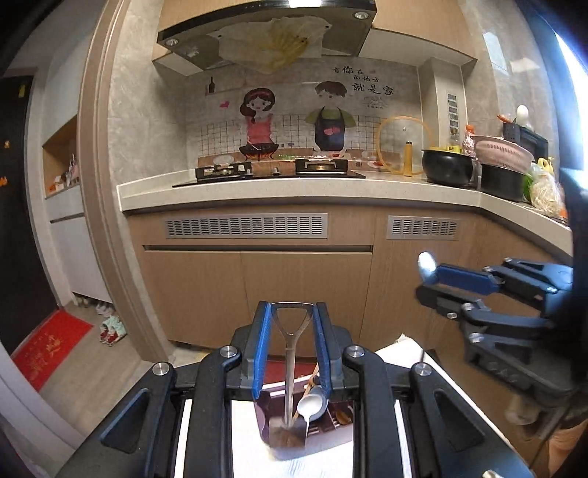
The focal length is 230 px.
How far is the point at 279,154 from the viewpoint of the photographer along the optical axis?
1168mm

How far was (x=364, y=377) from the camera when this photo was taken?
0.208ft

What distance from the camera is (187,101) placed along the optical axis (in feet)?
3.487

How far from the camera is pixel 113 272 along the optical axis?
28.24 inches

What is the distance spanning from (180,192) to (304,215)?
16.55 inches

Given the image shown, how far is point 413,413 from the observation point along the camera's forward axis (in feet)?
0.166

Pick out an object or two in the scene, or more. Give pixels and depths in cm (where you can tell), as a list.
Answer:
- triangular loop handle [292,336]
- white spoon [311,405]: 25.6 cm

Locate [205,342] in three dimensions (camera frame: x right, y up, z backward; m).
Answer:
(-0.426, -0.454, -0.988)

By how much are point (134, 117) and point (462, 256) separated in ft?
4.866

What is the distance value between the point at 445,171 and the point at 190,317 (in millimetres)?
1215

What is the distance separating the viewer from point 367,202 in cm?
66.0

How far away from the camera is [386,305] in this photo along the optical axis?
2.619 ft

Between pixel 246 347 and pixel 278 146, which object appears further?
pixel 278 146

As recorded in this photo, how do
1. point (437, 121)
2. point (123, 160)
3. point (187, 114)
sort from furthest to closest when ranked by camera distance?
1. point (187, 114)
2. point (437, 121)
3. point (123, 160)

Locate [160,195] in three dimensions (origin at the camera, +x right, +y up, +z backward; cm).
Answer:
(-46.8, 19.1, -68.4)

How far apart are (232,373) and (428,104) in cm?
136.9

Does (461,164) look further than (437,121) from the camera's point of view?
No

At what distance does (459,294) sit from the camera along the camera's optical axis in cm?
12.1
